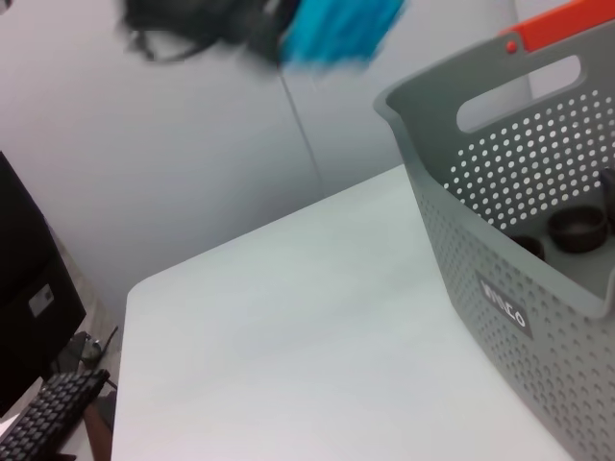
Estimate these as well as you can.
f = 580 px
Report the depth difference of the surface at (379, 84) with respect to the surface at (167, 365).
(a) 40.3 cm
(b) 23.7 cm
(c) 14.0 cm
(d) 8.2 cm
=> b
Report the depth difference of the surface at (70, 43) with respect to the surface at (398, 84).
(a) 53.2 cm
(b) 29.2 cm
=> b
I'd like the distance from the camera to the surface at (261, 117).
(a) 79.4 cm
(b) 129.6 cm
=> a
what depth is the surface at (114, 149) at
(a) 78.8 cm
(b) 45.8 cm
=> a
